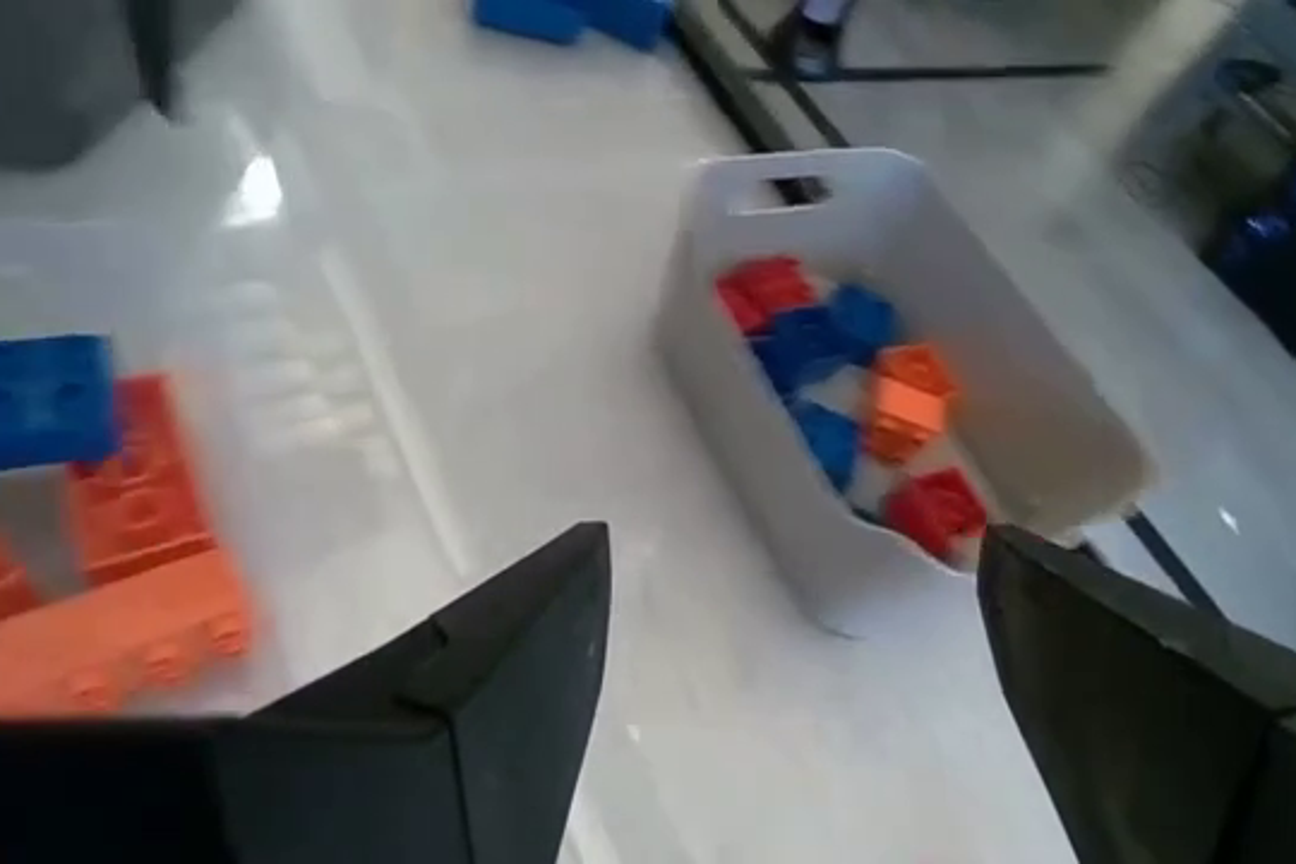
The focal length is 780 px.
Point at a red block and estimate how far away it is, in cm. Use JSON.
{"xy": [934, 507], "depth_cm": 30.2}
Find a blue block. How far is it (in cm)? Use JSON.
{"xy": [32, 385], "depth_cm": 21.4}
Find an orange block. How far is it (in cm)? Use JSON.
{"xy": [133, 500], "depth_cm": 22.0}
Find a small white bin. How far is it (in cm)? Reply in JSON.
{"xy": [1062, 459], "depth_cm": 34.2}
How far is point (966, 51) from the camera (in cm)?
263.5
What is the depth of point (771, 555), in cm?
32.1
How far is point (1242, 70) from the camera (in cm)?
247.0
